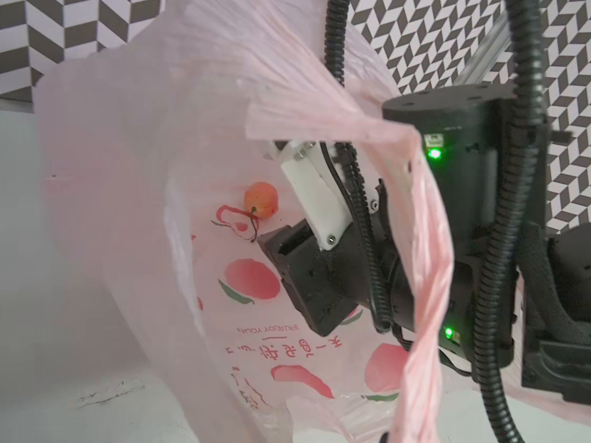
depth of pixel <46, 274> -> Around 33.0 centimeters
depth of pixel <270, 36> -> Around 11.8 centimeters
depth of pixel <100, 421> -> Around 27.6 centimeters
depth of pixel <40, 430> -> Around 26.4 centimeters
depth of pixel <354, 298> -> Around 23.2 centimeters
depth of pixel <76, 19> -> Around 40.1 centimeters
